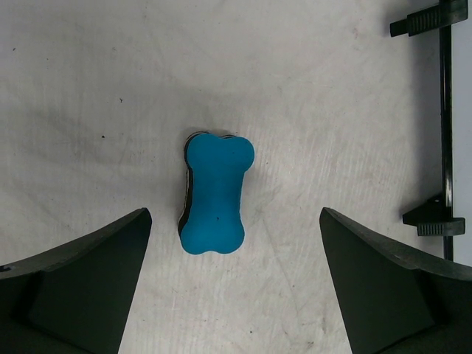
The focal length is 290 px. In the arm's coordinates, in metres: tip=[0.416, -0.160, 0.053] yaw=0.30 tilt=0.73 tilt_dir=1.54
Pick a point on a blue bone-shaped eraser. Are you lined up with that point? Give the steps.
Blue bone-shaped eraser: at (214, 195)
Spot straight below the gripper: (224, 204)
Gap right in the picture ≈ -0.006 m
Gap up in the picture ≈ 0.006 m
Picture right, in the arm's axes = (cos(yaw), sin(yaw)) = (cos(0.30), sin(0.30)) = (0.955, 0.296)
Picture up, in the arm's axes = (-sin(yaw), cos(yaw)) = (-0.296, 0.955)
Move = gap right × picture right + gap up × picture up = -0.006 × (0.955, 0.296) + 0.006 × (-0.296, 0.955) = (-0.008, 0.004) m
New position = tip + move = (0.416, -0.160) + (-0.008, 0.004) = (0.408, -0.156) m
Distance to move = √((-0.008)² + 0.004²) = 0.009 m
Lined up (within 0.02 m)? 0.009 < 0.02, so yes
